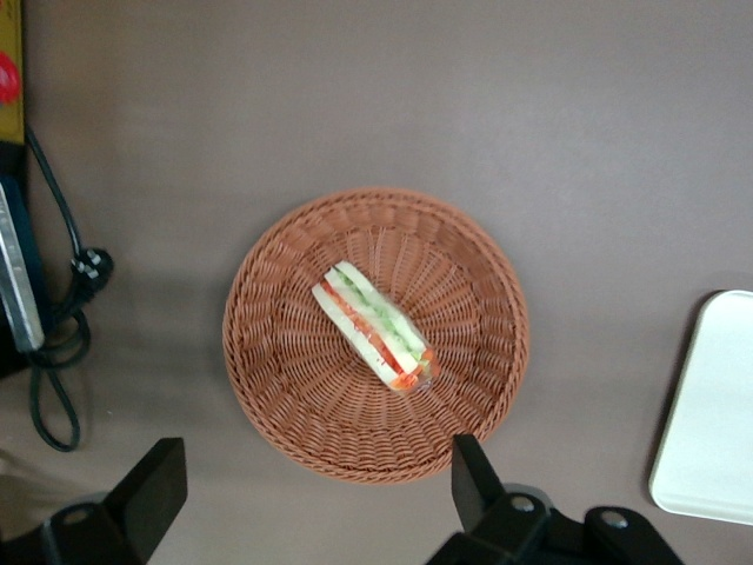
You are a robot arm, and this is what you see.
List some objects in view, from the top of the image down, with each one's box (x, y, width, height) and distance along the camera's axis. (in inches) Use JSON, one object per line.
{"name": "brown wicker basket", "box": [224, 187, 304, 297], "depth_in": 19.1}
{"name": "wrapped sandwich", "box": [312, 261, 127, 132], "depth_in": 15.2}
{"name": "white plastic tray", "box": [649, 291, 104, 234], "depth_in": 20.6}

